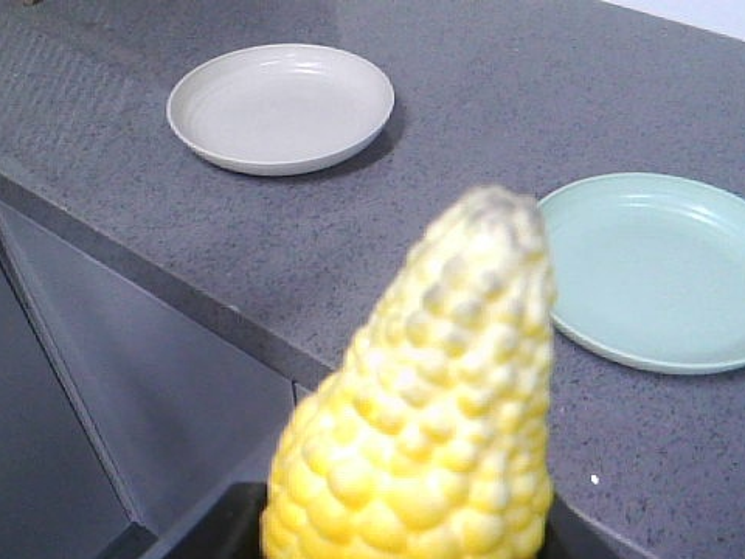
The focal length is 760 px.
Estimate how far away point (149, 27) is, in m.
0.84
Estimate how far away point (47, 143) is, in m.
0.69
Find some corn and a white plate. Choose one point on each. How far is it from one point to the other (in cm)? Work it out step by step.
Corn: at (413, 493), depth: about 9.1 cm
White plate: at (275, 109), depth: about 70.9 cm
Offset across the image: about 26.1 cm
Depth offset = 70.9 - 9.1 = 61.8 cm
Distance = sqrt(offset across the image^2 + depth offset^2) = sqrt(26.1^2 + 61.8^2) = 67.1 cm
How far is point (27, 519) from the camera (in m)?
1.05
